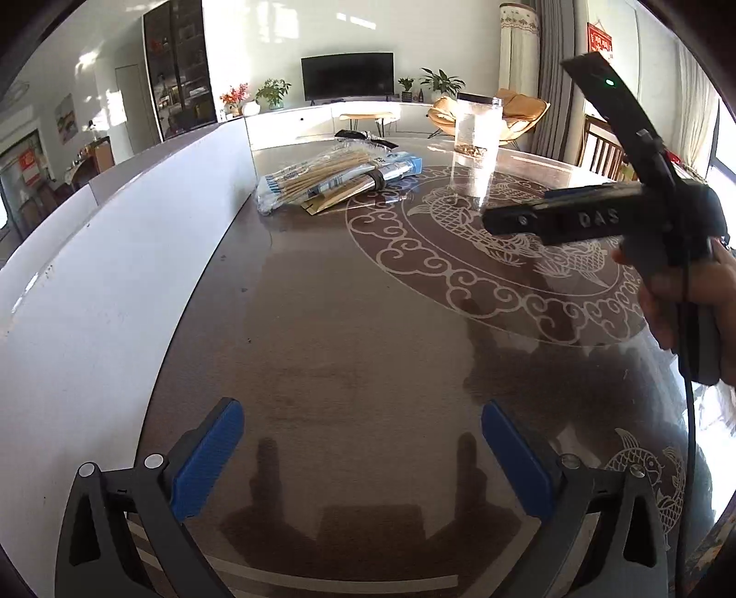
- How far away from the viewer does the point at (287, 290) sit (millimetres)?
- 186 mm
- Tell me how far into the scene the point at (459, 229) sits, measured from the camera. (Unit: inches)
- 9 in
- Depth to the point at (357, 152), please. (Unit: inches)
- 10 in
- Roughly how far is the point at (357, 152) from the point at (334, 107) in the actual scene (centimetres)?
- 258 cm
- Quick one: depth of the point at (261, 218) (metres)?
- 0.26 m
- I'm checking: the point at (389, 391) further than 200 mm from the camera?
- No
